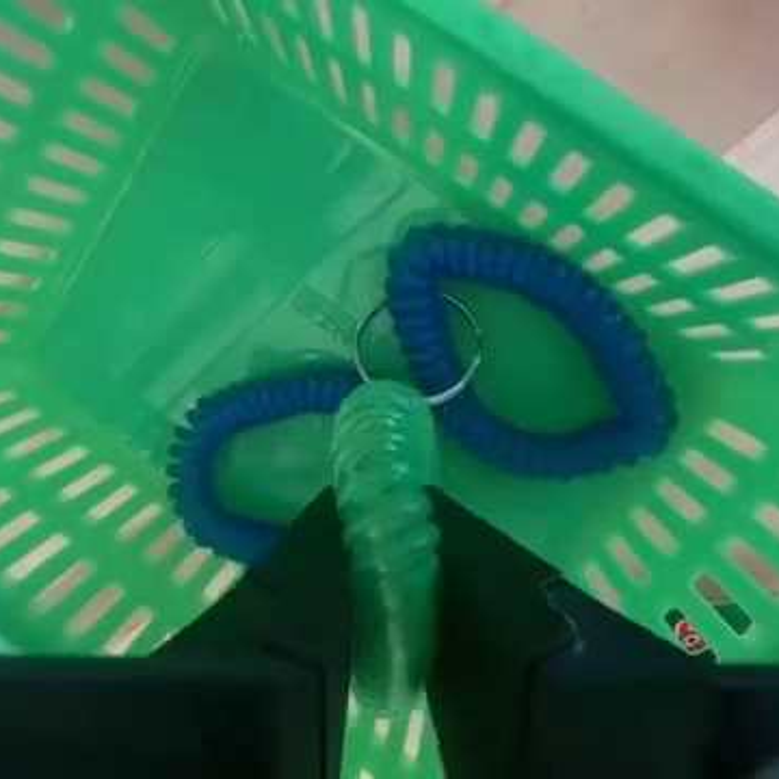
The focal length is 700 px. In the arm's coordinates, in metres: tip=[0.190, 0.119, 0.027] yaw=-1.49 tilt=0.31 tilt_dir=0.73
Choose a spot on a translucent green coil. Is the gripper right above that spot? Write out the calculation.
Translucent green coil: pixel (386, 520)
Going straight down, the gripper lands at: (394, 470)
Gap right in the picture ≈ 0.003 m
Gap up in the picture ≈ 0.006 m, ignoring height (the point only appears below the landing spot because of the viewpoint)
Picture right, in the arm's axes = (cos(yaw), sin(yaw)) = (cos(-1.49), sin(-1.49)) = (0.081, -0.997)
Picture up, in the arm's axes = (-sin(yaw), cos(yaw)) = (0.997, 0.081)
Move = gap right · picture right + gap up · picture up = 0.003 · (0.081, -0.997) + 0.006 · (0.997, 0.081) = (0.006, -0.003) m
Target = tip + move = (0.190, 0.119) + (0.006, -0.003) = (0.196, 0.116) m
Length of the move = √(0.006² + (-0.003)²) = 0.007 m
Lined up (within 0.02 m)? 0.007 < 0.02, so yes
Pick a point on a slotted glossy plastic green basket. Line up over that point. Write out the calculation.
Slotted glossy plastic green basket: pixel (46, 258)
Going straight down, the gripper lands at: (394, 470)
Gap right in the picture ≈ -0.073 m
Gap up in the picture ≈ 0.044 m
Picture right, in the arm's axes = (cos(yaw), sin(yaw)) = (cos(-1.49), sin(-1.49)) = (0.081, -0.997)
Picture up, in the arm's axes = (-sin(yaw), cos(yaw)) = (0.997, 0.081)
Move = gap right · picture right + gap up · picture up = -0.073 · (0.081, -0.997) + 0.044 · (0.997, 0.081) = (0.038, 0.076) m
Target = tip + move = (0.190, 0.119) + (0.038, 0.076) = (0.228, 0.195) m
Length of the move = √(0.038² + 0.076²) = 0.085 m
Lined up before the move (within 0.02 m)? 0.085 ≥ 0.02, so no
